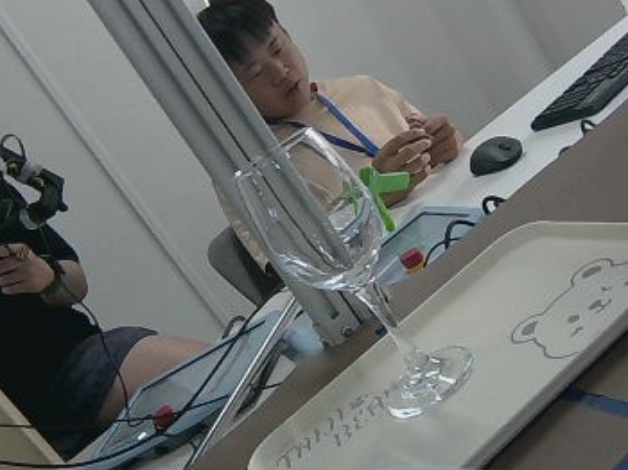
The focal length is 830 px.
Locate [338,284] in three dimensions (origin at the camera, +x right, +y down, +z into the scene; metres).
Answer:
(0.016, 0.033, 0.548)

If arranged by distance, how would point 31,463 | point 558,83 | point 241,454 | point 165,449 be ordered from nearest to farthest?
point 241,454
point 165,449
point 31,463
point 558,83

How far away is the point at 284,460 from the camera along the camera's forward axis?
24.28 inches

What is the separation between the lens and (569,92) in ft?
4.54

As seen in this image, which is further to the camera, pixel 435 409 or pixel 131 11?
pixel 131 11

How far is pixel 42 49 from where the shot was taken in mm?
2520

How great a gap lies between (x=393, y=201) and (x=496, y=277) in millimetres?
776

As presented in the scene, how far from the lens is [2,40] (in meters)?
2.48

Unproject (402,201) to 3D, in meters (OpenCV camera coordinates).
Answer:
(0.154, -0.058, 1.444)

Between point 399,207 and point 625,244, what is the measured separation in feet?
2.75

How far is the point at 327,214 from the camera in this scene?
52.8 centimetres

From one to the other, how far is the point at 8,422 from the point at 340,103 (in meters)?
0.94

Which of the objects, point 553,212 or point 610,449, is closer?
point 610,449

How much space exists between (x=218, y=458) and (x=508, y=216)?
0.35 m

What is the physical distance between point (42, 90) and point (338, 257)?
2.19m

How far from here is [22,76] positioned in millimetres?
2504

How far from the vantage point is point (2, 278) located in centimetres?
144.4

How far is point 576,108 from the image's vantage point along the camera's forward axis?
4.161 feet

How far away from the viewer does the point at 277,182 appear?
52.9 centimetres

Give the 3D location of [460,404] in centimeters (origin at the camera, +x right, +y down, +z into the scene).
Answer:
(9.5, 11.0, 53.6)

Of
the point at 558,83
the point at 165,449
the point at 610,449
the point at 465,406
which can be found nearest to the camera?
the point at 610,449

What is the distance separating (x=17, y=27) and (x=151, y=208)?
65.0 cm

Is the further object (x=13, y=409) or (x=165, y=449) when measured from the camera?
(x=13, y=409)
